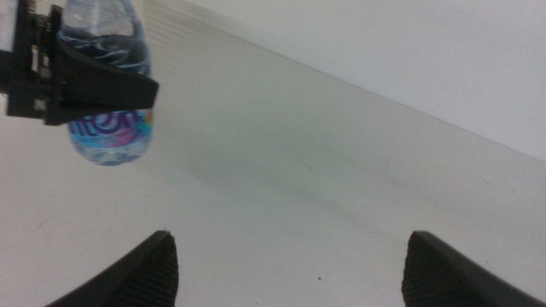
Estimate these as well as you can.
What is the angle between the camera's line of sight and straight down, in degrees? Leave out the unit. 45
